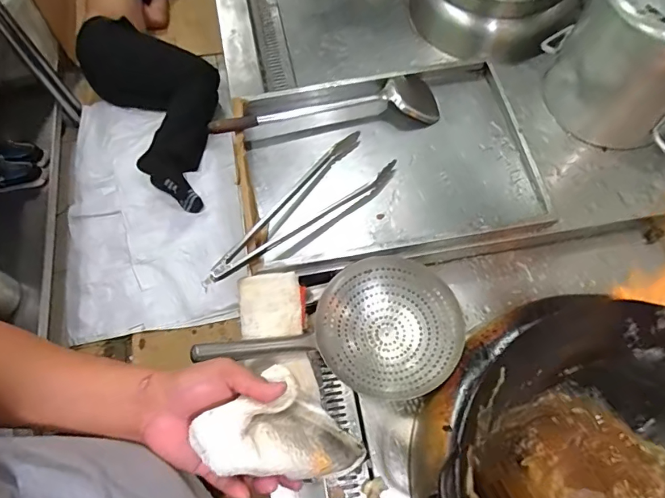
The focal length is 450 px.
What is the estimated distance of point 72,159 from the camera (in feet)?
5.639

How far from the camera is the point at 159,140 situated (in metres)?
1.656

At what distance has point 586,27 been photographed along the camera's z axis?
827mm

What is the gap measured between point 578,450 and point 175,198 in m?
1.480

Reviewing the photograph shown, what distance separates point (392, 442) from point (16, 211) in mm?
1485

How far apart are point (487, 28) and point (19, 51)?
1.591 m

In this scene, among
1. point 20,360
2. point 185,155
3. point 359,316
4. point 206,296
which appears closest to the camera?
point 20,360

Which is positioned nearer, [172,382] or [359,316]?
[172,382]

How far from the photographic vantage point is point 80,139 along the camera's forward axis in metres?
1.779

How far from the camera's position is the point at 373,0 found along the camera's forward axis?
117.8 centimetres

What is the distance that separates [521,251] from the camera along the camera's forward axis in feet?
2.836

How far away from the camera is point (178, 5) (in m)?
2.071

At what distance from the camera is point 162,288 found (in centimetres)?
155.8

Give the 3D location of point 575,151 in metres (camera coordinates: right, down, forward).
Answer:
(0.464, -0.188, 0.891)

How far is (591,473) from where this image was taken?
60.2 centimetres

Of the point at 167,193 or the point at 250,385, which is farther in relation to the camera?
the point at 167,193

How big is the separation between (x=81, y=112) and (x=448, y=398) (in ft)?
5.934

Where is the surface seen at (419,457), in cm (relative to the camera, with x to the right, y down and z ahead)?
(13.1, 31.9, 69.5)

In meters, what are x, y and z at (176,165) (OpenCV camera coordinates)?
(-0.600, -0.318, 1.686)

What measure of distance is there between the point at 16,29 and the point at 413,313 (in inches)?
65.01

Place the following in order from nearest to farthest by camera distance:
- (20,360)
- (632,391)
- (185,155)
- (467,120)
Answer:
(20,360) → (632,391) → (467,120) → (185,155)

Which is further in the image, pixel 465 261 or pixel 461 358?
pixel 465 261

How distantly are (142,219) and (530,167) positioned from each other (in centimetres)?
133.9
